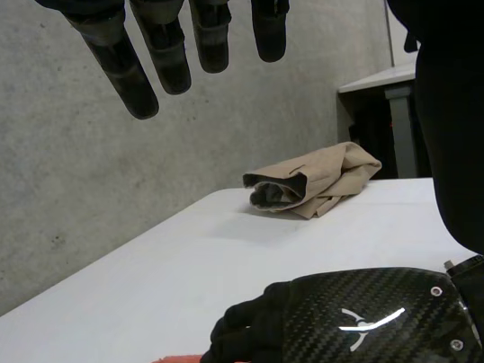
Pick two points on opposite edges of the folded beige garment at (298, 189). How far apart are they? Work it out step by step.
Actual span ≈ 27.2 cm
Opposite edges: (252, 204), (380, 163)
Apparent span = sqrt((380 - 252)^2 + (204 - 163)^2) = 134 px
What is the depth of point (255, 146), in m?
1.175
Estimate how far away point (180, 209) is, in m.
0.903
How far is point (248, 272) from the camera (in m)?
0.514
